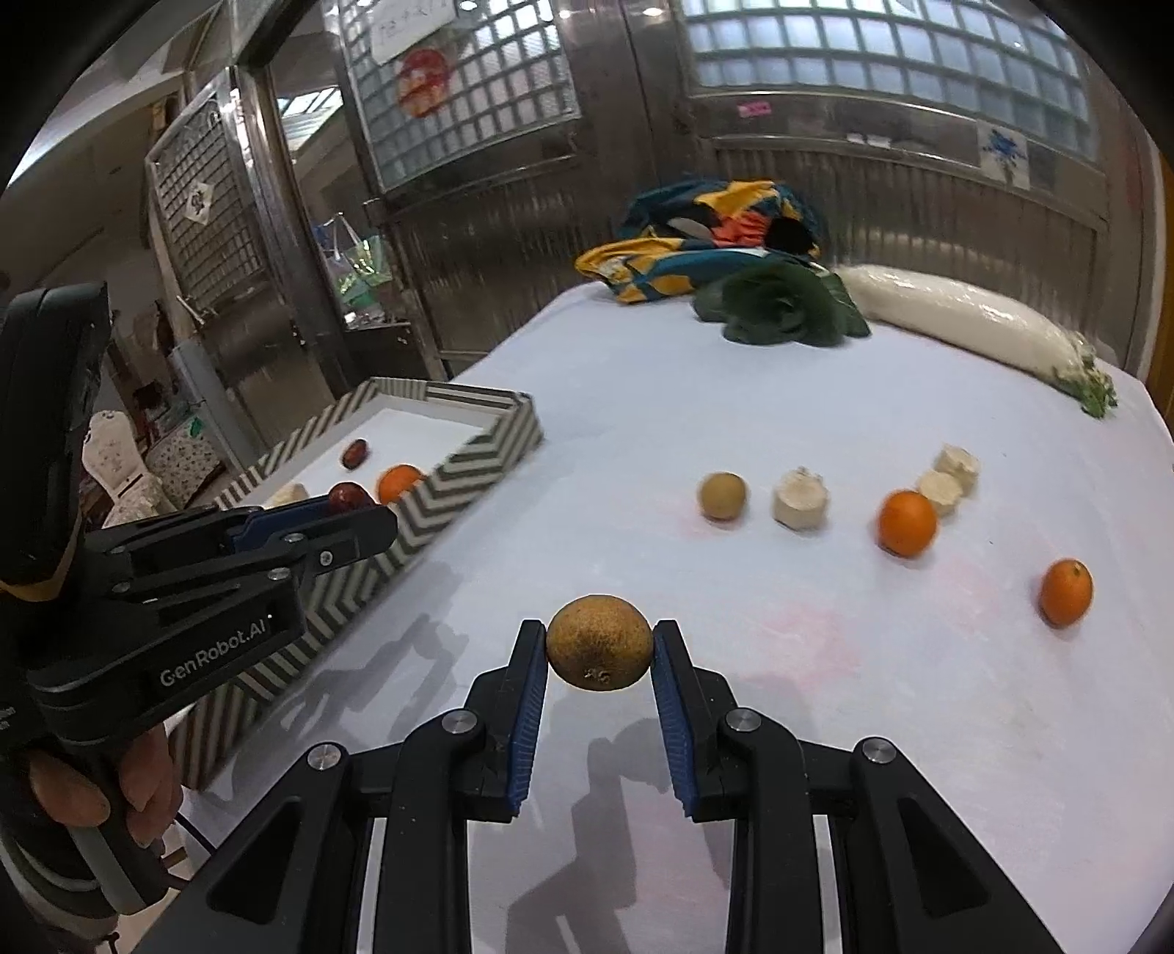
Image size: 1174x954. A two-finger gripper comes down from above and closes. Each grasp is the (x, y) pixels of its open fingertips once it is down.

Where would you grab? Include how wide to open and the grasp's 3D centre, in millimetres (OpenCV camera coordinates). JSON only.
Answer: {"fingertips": [[857, 529], [945, 545]], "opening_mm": 50, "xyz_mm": [152, 8, 183]}

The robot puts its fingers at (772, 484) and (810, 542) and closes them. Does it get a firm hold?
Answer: Yes

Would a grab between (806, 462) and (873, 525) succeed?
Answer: No

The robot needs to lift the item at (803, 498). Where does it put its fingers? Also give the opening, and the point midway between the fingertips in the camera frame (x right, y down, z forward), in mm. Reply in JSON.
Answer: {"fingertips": [[753, 485], [850, 539]], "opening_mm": 61, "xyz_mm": [106, -6, 213]}

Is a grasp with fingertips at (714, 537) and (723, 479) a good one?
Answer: Yes

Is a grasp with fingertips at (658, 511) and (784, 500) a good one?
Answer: No

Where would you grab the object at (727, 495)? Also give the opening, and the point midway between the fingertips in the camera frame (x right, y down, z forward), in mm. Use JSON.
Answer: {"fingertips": [[715, 469], [727, 551]], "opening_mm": 63, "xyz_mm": [67, -8, 226]}

